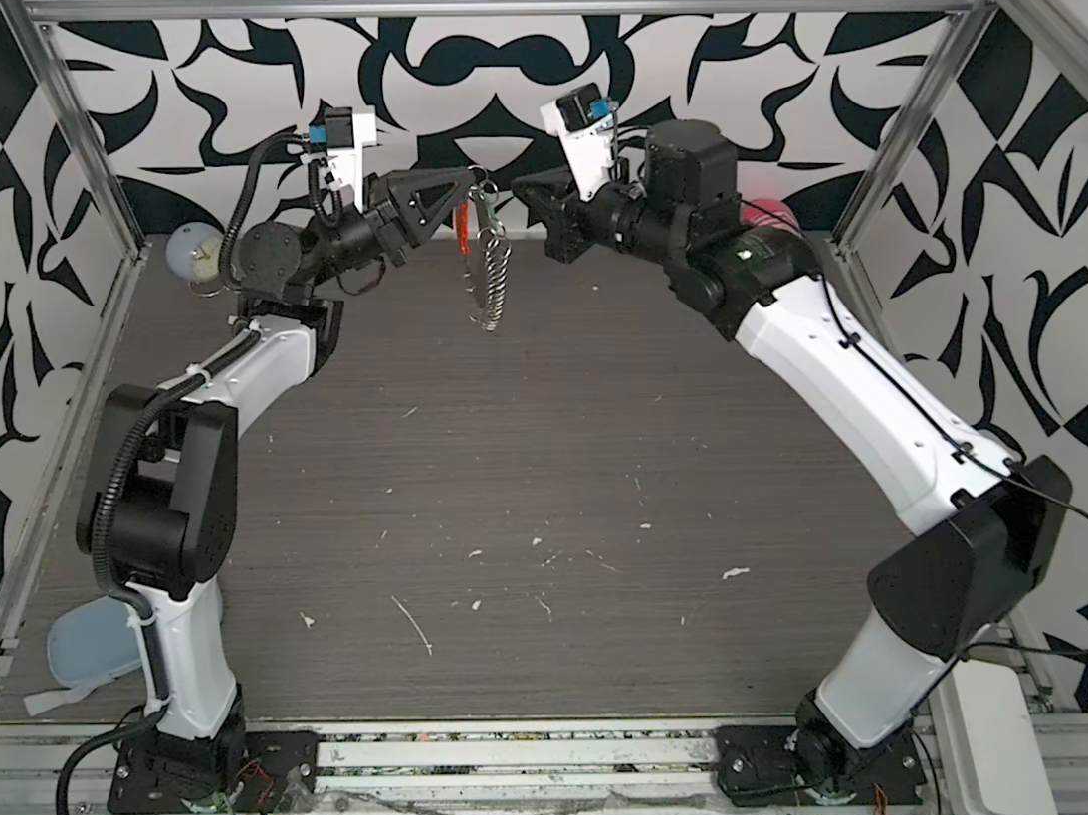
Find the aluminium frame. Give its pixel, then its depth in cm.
(40, 5), 95.6 cm
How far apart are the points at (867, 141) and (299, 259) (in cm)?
94.6
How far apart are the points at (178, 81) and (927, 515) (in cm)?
101.9
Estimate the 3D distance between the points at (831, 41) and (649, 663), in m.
0.840
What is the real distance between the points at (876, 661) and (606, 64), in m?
0.789
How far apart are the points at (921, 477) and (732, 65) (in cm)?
75.5
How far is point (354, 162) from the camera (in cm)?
68.6
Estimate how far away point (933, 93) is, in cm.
105.2
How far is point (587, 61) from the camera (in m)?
1.060
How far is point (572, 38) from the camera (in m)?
1.031
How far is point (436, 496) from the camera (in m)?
0.954
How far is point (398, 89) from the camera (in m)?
1.082
